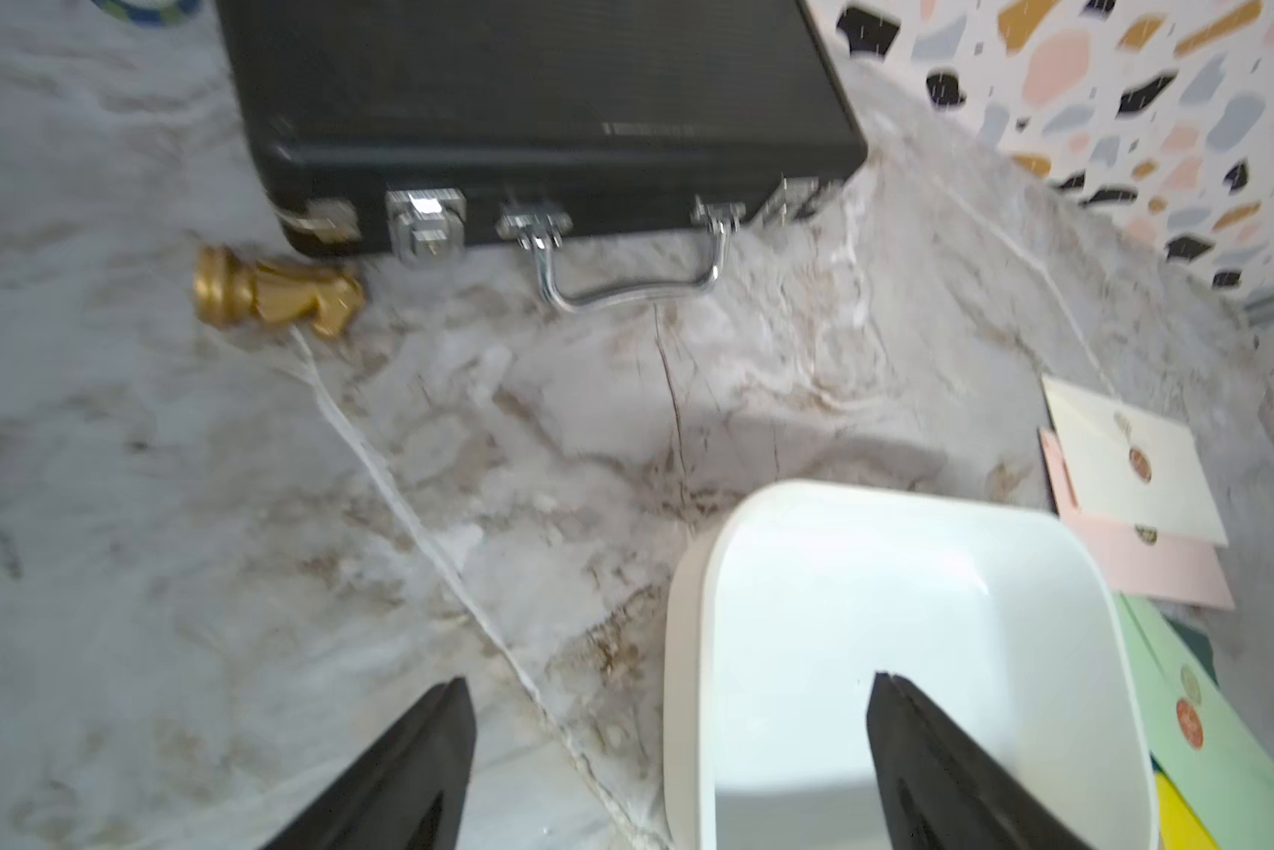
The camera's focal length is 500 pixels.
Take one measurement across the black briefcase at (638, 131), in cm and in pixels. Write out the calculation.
Actual span ≈ 27.9 cm
Edges: (246, 131), (859, 131)
Span in the image = 859 - 246 = 613 px
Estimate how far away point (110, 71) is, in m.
0.201
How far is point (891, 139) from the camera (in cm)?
41.3
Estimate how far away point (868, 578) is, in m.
0.271
